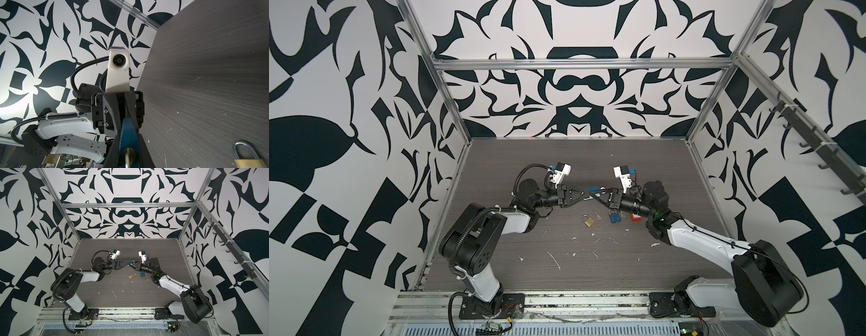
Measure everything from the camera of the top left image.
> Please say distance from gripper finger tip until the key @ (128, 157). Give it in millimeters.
34
